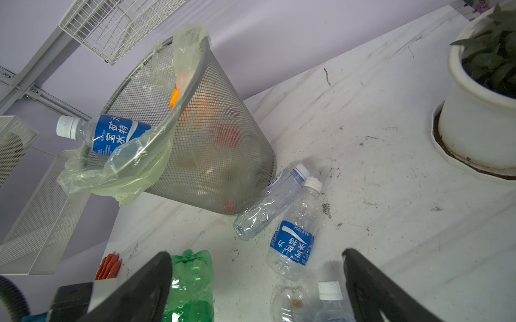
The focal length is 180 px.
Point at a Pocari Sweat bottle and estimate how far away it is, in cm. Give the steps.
Pixel: (293, 238)
Endpoints: (281, 276), (314, 177)
Span in pixels = √((314 − 281)² + (276 − 177)²) = 104 px
Physical span ≈ 17.9 cm
Depth = focal length × physical span / span in pixels = 180 × 17.9 / 104 = 31.0 cm
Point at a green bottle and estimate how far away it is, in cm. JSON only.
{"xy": [189, 306], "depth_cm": 22.5}
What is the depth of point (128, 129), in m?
0.291
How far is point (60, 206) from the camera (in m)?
0.567
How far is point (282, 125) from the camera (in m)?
0.487
